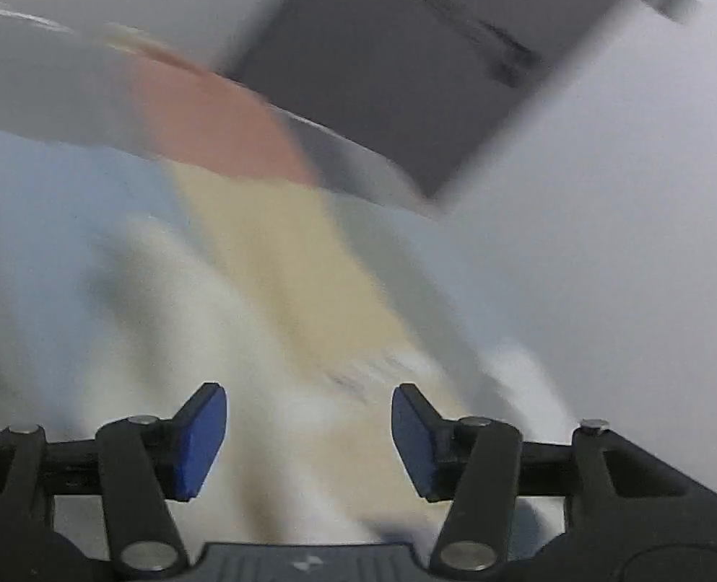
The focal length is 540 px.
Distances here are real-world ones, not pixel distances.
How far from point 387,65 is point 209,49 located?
0.654m

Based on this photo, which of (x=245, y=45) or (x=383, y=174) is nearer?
(x=383, y=174)

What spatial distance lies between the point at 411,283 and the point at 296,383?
31.3cm

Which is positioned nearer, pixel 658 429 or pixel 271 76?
pixel 658 429

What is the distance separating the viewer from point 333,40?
1.686m

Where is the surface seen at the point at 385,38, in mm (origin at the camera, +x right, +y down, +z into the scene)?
(98, -810, 1605)

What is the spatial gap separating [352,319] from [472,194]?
110.4 centimetres

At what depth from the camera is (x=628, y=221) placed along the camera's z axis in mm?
1294

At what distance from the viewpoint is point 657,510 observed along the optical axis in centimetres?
6.6

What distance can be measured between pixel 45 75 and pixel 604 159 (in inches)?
52.47

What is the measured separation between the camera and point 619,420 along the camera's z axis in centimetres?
128.2

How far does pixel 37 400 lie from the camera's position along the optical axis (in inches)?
8.94

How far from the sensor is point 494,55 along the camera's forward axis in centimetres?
145.4

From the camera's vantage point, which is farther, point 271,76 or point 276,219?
point 271,76

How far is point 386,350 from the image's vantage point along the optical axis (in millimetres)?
516

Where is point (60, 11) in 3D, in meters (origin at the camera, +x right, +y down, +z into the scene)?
(-0.869, -0.835, 1.268)

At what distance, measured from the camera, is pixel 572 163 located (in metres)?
1.370

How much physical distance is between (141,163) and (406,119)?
1284 mm

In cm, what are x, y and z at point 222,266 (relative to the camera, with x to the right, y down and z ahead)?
(-10.8, -2.0, 42.0)

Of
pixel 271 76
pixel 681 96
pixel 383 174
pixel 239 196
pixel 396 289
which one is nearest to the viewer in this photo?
pixel 239 196

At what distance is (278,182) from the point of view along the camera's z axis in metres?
0.594

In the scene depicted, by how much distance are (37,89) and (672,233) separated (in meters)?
1.386

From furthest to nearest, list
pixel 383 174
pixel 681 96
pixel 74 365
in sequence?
pixel 681 96 > pixel 383 174 > pixel 74 365
